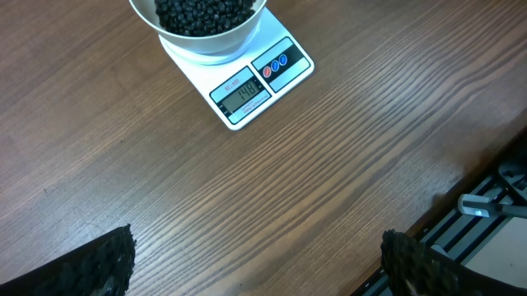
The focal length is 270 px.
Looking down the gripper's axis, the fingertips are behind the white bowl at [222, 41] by 25.6cm.
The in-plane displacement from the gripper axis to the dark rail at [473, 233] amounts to 27.9cm to the right and 18.6cm down.
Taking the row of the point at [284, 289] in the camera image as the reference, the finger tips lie above it.
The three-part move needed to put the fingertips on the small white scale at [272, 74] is 1.1cm to the right, 0.2cm up and 30.6cm forward.
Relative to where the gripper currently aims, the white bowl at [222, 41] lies 4.7cm to the left and 4.8cm up.
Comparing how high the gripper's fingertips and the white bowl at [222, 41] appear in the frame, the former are lower.
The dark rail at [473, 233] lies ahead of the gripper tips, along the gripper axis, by 19.7cm.
